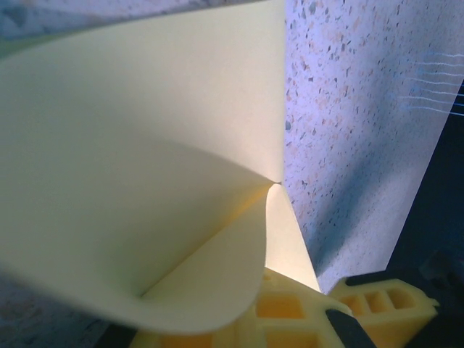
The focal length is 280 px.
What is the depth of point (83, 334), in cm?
5.9
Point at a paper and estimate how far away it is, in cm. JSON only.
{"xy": [144, 181], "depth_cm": 5.7}
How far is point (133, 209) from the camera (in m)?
0.057
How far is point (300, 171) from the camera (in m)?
0.112
